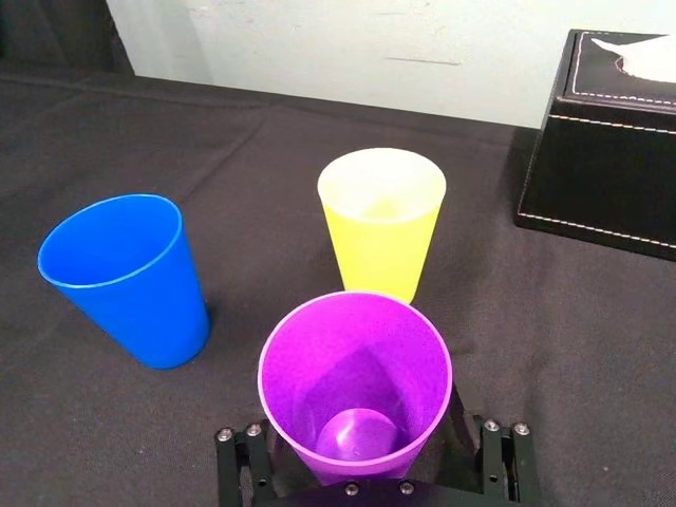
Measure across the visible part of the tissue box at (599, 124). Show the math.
True size ≈ 15.3 cm
Opposite edges: (595, 242), (603, 31)
Apparent size = √((603 - 595)² + (242 - 31)²) = 211 px
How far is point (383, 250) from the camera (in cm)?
20.2
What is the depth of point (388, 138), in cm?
39.5
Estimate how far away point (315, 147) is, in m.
0.393
